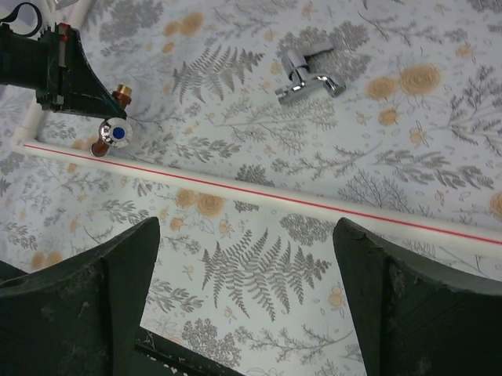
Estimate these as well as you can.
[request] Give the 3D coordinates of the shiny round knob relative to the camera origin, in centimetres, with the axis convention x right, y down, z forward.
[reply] (-18.4, -8.0, 42.0)
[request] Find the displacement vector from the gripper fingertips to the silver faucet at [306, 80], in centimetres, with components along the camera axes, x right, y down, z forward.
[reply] (7.1, -15.0, 22.4)
